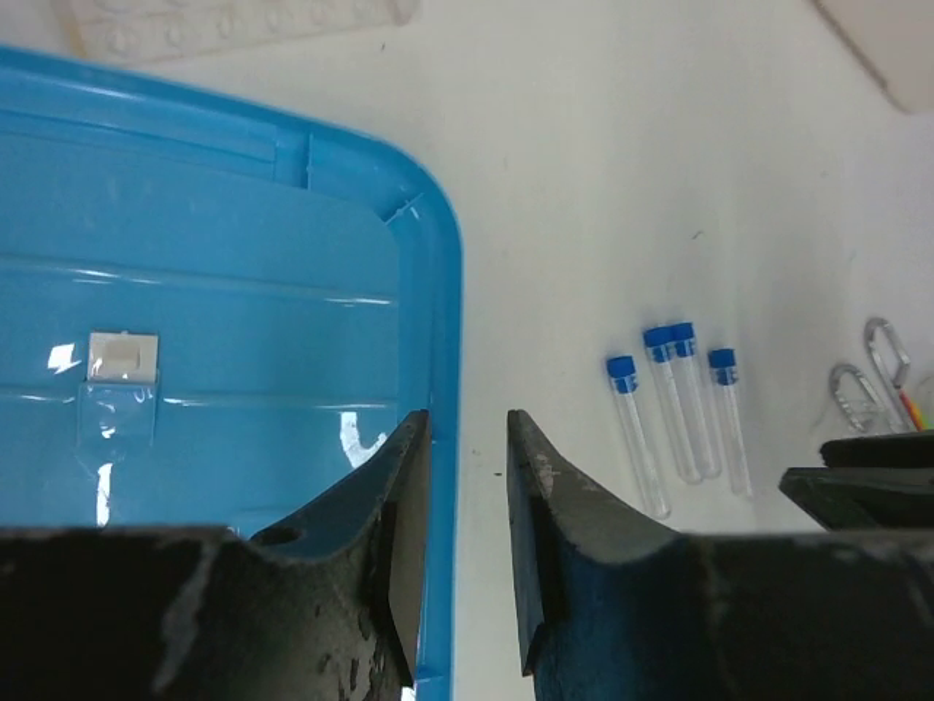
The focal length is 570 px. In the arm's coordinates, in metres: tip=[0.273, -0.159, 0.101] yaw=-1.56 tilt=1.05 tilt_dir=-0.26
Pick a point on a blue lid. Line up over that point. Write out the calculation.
Blue lid: pixel (682, 332)
Going straight down, the gripper lands at: (378, 421)
Error right in the image: about 0.157 m
Error up in the image: about 0.043 m
Image right, in the arm's axes = (cos(yaw), sin(yaw)) = (cos(-1.56), sin(-1.56)) = (0.011, -1.000)
Image up, in the arm's axes = (-sin(yaw), cos(yaw)) = (1.000, 0.011)
Move = error right * image right + error up * image up = 0.157 * (0.011, -1.000) + 0.043 * (1.000, 0.011) = (0.045, -0.157) m
Goal = tip + move = (0.273, -0.159) + (0.045, -0.157) = (0.318, -0.316) m
Length of the move = sqrt(0.045^2 + (-0.157)^2) = 0.163 m
Lined up before the move (within 0.02 m)? 0.163 >= 0.02, so no
